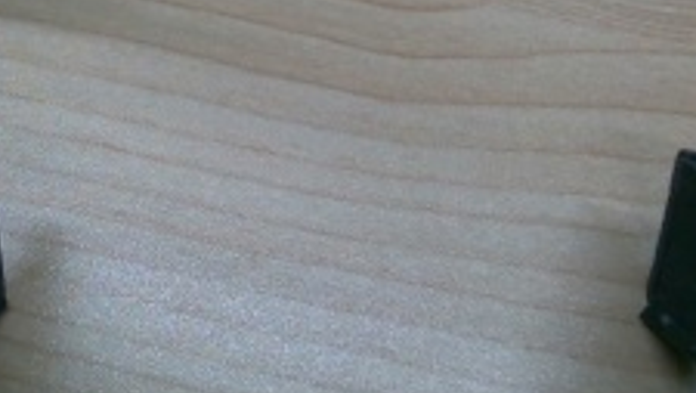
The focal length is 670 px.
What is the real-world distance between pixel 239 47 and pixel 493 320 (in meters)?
0.06

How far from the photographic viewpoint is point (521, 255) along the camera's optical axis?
0.10 meters

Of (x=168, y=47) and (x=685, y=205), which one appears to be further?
(x=168, y=47)

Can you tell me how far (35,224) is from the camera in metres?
0.10

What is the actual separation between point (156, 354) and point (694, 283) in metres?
0.07

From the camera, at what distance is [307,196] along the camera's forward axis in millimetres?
103

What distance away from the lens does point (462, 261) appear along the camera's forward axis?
102 millimetres

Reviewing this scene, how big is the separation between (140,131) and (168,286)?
0.03m

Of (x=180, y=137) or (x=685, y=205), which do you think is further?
(x=180, y=137)

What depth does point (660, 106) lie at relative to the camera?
115 mm

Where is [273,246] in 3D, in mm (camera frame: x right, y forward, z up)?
(-11, 100, -7)

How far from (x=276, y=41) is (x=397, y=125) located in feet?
0.08

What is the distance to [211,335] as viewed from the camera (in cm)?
9.5

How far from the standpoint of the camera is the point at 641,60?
11.8 cm

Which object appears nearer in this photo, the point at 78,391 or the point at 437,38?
the point at 78,391

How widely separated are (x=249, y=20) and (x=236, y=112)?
18 millimetres

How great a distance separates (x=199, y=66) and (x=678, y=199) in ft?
0.23

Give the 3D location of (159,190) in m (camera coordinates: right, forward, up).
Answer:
(-0.029, 0.101, 0.001)

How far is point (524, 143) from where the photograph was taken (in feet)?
0.36

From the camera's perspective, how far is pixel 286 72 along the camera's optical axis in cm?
11.0

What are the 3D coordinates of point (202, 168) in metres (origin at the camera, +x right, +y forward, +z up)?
(-0.023, 0.103, 0.004)
